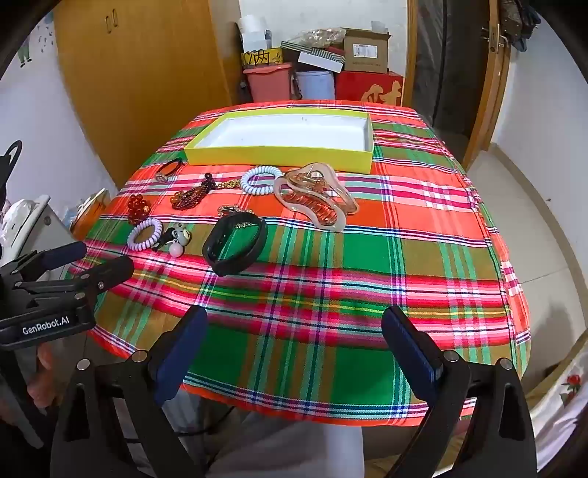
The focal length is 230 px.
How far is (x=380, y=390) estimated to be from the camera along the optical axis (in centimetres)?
12.6

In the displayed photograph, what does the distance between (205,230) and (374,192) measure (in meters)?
0.197

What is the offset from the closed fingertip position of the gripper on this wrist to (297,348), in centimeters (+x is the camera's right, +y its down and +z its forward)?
(0.2, 3.7, 2.3)

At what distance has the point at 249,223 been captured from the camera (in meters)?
0.228

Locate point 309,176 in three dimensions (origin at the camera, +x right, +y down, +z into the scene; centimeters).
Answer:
(1.7, -6.9, 21.3)

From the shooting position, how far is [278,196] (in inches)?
9.55

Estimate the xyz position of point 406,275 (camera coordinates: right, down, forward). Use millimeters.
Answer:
(100, 25, 181)

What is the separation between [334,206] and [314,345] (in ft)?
0.386

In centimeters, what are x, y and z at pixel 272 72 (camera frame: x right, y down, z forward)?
(-9.0, -79.5, 80.4)

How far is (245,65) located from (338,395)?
3.965 feet

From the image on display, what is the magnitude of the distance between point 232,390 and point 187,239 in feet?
0.511

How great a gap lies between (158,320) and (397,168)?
0.332 m

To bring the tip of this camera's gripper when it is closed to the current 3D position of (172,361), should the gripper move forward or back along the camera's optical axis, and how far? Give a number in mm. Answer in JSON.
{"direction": "back", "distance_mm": 58}

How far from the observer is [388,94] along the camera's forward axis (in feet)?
3.199

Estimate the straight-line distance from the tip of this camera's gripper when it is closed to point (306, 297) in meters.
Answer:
0.050

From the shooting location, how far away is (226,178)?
0.293 meters

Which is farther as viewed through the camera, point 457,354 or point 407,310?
point 407,310

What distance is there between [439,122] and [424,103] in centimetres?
23.7

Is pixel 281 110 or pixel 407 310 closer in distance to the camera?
pixel 407 310

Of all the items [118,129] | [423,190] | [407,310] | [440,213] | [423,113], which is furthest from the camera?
[423,113]

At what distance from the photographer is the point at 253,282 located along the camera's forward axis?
7.51 inches

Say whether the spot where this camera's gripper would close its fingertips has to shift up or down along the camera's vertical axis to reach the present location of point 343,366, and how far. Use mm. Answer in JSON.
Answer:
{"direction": "down", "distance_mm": 48}

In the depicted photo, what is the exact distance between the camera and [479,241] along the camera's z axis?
0.191 meters

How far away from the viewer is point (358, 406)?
0.401 ft

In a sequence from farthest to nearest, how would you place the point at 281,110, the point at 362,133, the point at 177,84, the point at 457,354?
the point at 177,84, the point at 281,110, the point at 362,133, the point at 457,354

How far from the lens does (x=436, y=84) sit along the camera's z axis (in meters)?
1.144

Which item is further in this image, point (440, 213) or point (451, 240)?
point (440, 213)
